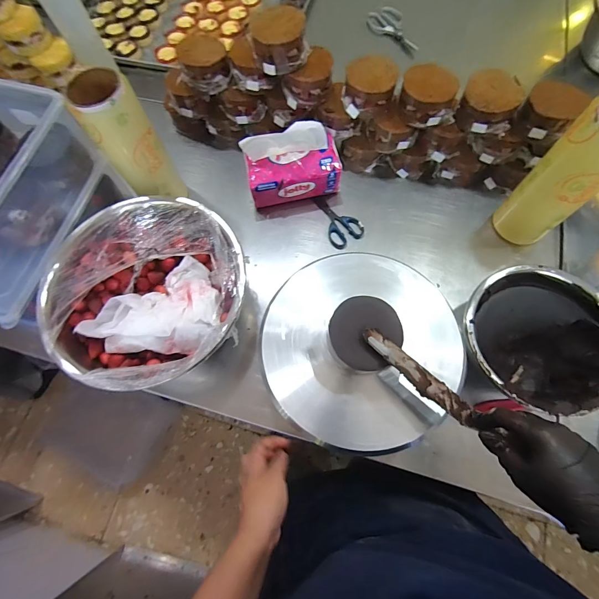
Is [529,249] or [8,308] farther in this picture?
[529,249]

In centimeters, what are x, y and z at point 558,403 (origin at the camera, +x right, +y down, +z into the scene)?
(36.7, 14.7, 45.5)

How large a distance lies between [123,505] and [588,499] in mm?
1317

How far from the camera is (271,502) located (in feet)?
1.16

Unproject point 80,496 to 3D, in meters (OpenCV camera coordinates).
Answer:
(-0.752, 0.676, 1.102)

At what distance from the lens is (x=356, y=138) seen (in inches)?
26.70

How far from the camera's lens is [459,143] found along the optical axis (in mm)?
636

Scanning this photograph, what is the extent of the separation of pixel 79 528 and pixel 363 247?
128.9 cm

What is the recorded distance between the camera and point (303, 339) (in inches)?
18.80

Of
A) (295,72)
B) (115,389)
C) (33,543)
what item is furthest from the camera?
(33,543)

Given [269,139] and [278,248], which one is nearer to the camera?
[269,139]

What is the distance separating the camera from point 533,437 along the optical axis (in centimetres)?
30.3

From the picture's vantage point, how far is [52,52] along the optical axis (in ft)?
2.40

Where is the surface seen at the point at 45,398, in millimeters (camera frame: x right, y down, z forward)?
(-979, 381, 1238)

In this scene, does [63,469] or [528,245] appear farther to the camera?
[63,469]

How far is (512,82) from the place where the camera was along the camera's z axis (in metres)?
0.55

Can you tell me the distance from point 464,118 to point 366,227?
25.8 cm

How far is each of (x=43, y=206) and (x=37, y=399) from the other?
1.07 m

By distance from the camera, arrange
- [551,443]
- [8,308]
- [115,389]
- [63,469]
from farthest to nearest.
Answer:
[63,469], [8,308], [115,389], [551,443]

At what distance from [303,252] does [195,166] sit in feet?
1.15

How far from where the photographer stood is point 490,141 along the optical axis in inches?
24.28

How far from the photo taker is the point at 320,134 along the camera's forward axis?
0.62 m

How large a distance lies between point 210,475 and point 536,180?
1250 mm
